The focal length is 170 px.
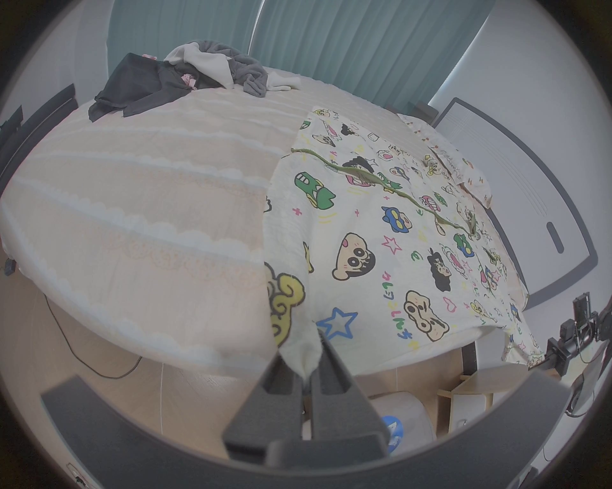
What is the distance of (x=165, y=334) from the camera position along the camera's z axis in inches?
3.10

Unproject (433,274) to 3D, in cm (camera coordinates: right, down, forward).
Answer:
(14.1, 3.3, 15.2)

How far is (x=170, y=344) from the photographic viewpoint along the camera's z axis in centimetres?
7.9

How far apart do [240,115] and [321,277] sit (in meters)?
0.301

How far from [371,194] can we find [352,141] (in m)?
0.158

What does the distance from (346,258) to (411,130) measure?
1128 millimetres

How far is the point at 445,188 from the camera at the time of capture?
33.0cm

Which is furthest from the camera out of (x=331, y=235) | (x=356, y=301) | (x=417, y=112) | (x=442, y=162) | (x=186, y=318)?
(x=417, y=112)

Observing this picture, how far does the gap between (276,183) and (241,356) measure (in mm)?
136

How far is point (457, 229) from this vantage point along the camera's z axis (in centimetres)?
24.3

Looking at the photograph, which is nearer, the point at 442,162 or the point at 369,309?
the point at 369,309

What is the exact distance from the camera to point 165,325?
8.0cm

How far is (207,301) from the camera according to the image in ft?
0.310

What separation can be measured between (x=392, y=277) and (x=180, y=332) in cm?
16.6

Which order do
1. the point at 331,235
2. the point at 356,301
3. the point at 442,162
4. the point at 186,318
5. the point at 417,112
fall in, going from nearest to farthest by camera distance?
the point at 186,318 < the point at 356,301 < the point at 331,235 < the point at 442,162 < the point at 417,112

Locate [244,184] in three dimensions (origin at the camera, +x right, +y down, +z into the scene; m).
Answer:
(-0.058, -0.058, 0.149)

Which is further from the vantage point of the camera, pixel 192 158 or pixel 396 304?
pixel 192 158

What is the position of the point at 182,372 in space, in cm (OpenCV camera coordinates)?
(-8.5, 8.9, 7.9)

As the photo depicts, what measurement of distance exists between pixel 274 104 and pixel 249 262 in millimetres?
379

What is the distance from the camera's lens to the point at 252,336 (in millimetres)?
96

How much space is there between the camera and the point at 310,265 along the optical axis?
11.7cm

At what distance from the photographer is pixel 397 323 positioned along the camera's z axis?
114 mm

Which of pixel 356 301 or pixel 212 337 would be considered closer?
pixel 212 337
